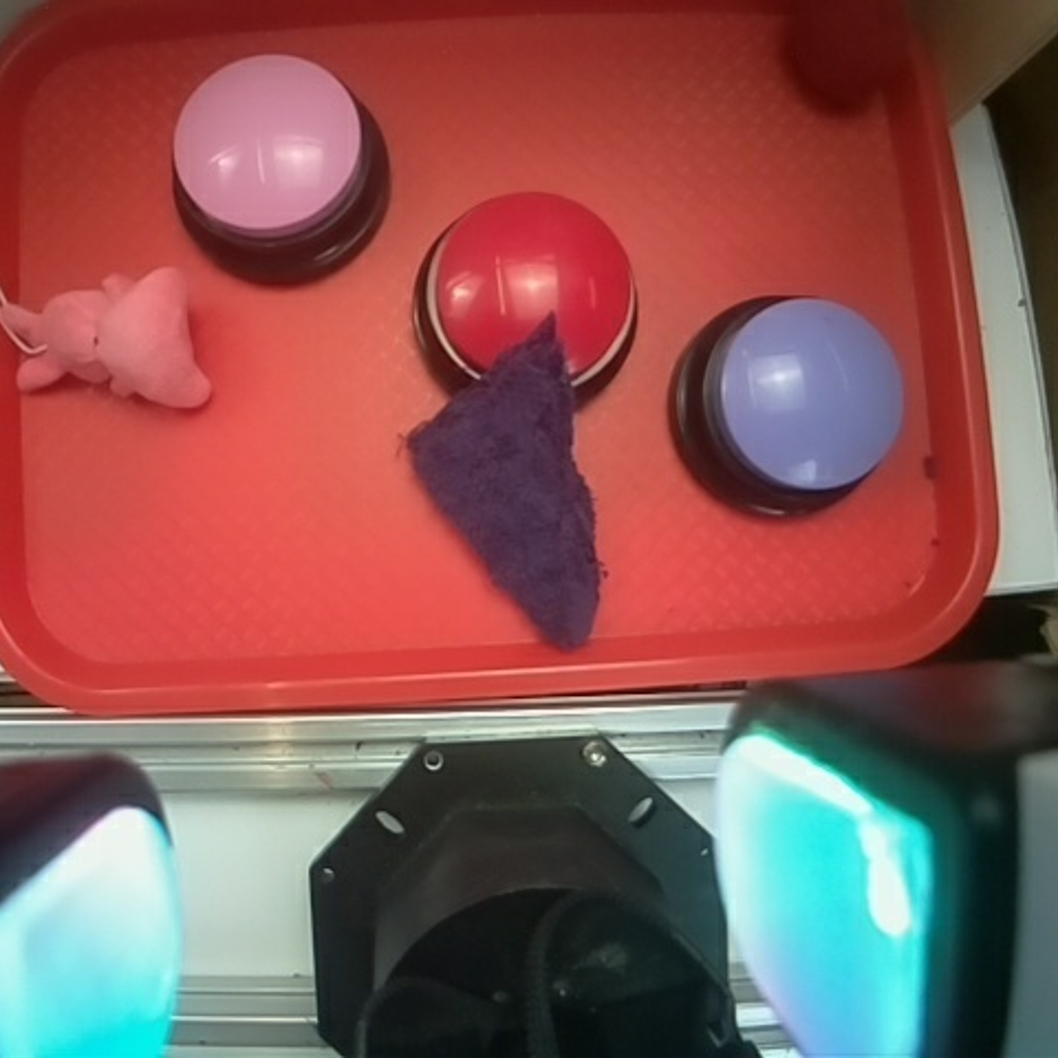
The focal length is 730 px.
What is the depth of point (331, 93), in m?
0.260
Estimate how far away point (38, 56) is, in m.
0.295
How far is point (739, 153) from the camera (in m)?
0.303
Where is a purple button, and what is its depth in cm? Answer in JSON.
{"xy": [272, 126], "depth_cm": 25.7}
